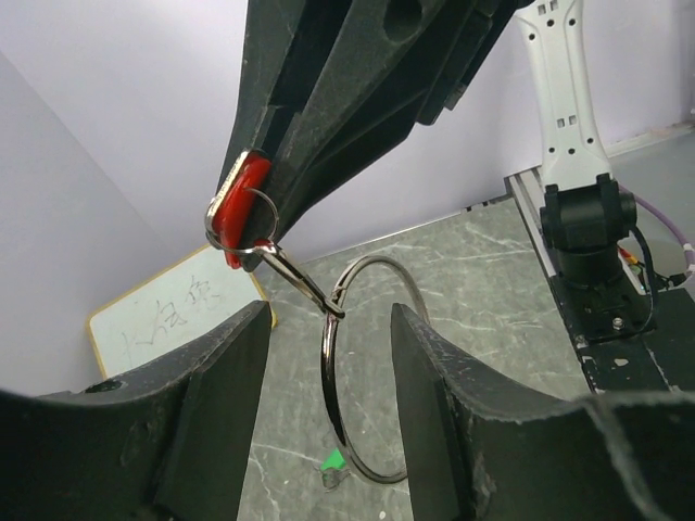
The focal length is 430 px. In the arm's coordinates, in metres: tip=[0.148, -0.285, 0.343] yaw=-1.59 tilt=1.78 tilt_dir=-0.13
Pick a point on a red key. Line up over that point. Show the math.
Red key: at (237, 217)
Where the gripper would land: (350, 317)
Offset right in the image ~ -0.005 m
Offset up in the image ~ -0.015 m (measured in the arm's xy plane; from this camera angle, the point appears above the landing spot)
Image right, in the arm's axes = (cos(yaw), sin(yaw)) = (cos(-1.59), sin(-1.59)) = (-0.019, -1.000)
Image up, in the arm's axes = (-sin(yaw), cos(yaw)) = (1.000, -0.019)
Move = offset right * image right + offset up * image up = -0.005 * (-0.019, -1.000) + (-0.015) * (1.000, -0.019) = (-0.015, 0.005) m
New position = tip + move = (0.148, -0.285) + (-0.015, 0.005) = (0.133, -0.280) m
Length of the move = sqrt((-0.015)**2 + 0.005**2) = 0.016 m
Lined up already (within 0.02 m)? 0.016 < 0.02, so yes
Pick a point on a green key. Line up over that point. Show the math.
Green key: at (333, 461)
Where the gripper would land: (350, 317)
Offset right in the image ~ -0.175 m
Offset up in the image ~ 0.149 m (measured in the arm's xy plane; from this camera angle, the point appears below the landing spot)
Image right, in the arm's axes = (cos(yaw), sin(yaw)) = (cos(-1.59), sin(-1.59)) = (-0.019, -1.000)
Image up, in the arm's axes = (-sin(yaw), cos(yaw)) = (1.000, -0.019)
Move = offset right * image right + offset up * image up = -0.175 * (-0.019, -1.000) + 0.149 * (1.000, -0.019) = (0.152, 0.172) m
New position = tip + move = (0.148, -0.285) + (0.152, 0.172) = (0.300, -0.113) m
Length of the move = sqrt(0.152**2 + 0.172**2) = 0.230 m
Lined up already (within 0.02 m)? 0.230 >= 0.02, so no
